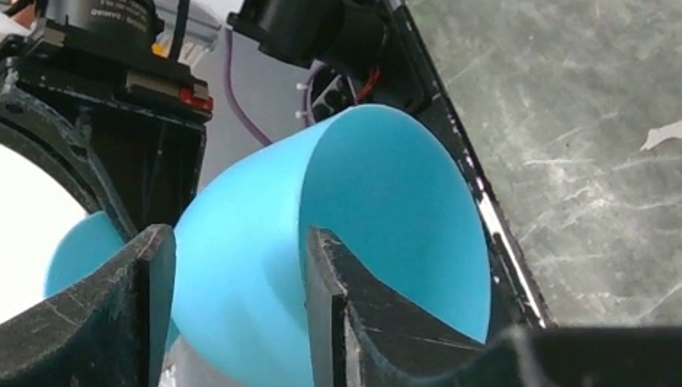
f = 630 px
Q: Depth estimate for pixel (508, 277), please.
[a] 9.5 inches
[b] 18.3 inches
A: [b]
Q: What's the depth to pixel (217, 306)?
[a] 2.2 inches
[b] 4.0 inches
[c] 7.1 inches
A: [c]
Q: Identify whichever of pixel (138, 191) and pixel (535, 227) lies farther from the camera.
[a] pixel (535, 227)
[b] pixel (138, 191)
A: [a]
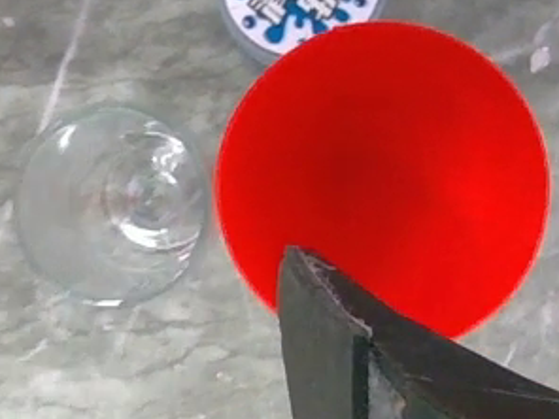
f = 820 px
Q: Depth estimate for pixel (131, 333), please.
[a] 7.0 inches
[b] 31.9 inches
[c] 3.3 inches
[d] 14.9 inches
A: [d]
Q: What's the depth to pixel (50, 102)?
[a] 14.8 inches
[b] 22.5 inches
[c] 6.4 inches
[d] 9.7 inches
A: [a]
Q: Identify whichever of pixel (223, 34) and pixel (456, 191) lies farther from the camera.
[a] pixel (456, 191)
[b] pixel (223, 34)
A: [b]
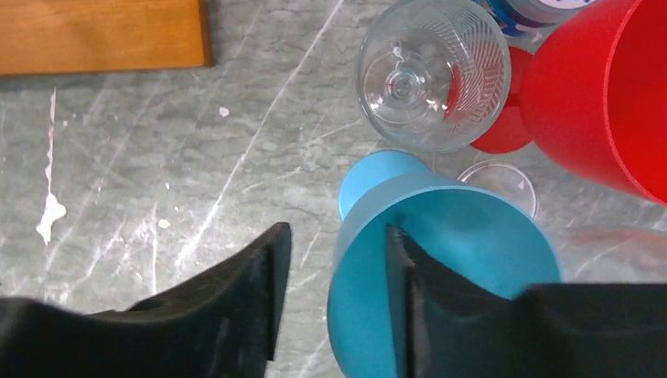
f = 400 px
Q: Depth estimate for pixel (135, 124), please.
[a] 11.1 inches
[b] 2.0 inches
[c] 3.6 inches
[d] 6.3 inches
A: [a]
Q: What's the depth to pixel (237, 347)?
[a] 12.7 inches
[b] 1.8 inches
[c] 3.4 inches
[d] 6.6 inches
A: [c]
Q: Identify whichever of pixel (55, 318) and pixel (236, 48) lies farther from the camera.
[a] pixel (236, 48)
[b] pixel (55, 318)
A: [a]
